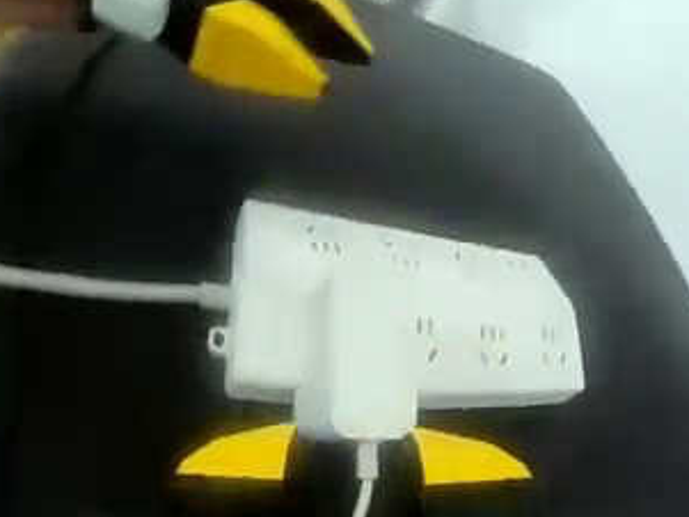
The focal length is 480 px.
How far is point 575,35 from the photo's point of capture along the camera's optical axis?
0.67m

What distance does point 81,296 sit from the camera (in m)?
0.21

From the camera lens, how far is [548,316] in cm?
26.8

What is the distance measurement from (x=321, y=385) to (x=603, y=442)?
22.0 centimetres

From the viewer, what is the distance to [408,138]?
15.79 inches

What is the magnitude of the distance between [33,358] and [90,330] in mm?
32

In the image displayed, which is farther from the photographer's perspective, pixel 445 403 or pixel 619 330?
pixel 619 330

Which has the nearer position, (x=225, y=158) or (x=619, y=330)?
(x=225, y=158)

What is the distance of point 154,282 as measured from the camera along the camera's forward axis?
0.23m

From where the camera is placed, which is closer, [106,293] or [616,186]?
[106,293]

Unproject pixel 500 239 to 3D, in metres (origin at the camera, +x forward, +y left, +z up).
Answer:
(0.360, -0.120, 0.014)

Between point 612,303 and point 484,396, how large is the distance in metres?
0.21

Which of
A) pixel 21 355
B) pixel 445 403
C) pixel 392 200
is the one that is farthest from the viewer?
pixel 392 200

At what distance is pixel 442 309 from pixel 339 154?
15.8 cm

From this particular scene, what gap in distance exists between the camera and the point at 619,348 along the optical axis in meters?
0.33

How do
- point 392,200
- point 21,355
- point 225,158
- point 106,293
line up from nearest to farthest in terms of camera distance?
point 21,355
point 106,293
point 225,158
point 392,200

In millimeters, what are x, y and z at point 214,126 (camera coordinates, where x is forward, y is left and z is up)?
(318, 91, 90)

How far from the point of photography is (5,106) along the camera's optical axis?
0.25 metres

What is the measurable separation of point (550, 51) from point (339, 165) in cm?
61.0

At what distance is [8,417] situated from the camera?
0.530ft

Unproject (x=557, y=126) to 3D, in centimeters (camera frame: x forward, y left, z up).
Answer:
(56.2, -27.5, 16.5)

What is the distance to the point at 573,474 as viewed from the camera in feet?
0.81

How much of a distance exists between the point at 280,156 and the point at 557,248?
242 millimetres
